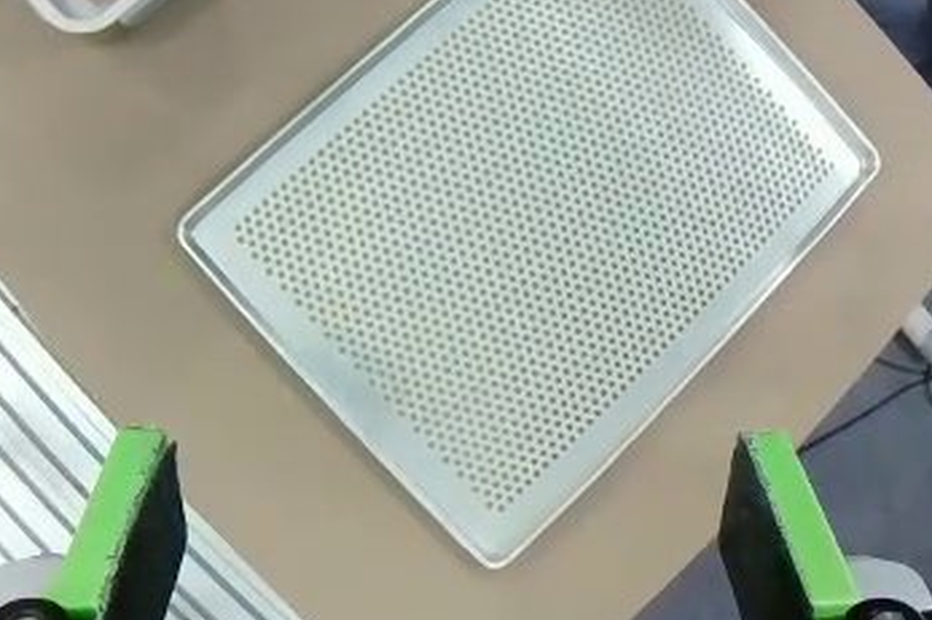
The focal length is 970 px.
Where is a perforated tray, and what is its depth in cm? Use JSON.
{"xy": [498, 242], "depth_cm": 64.2}
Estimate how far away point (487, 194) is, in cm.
64.6
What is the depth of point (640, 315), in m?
0.646
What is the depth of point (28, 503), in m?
0.707
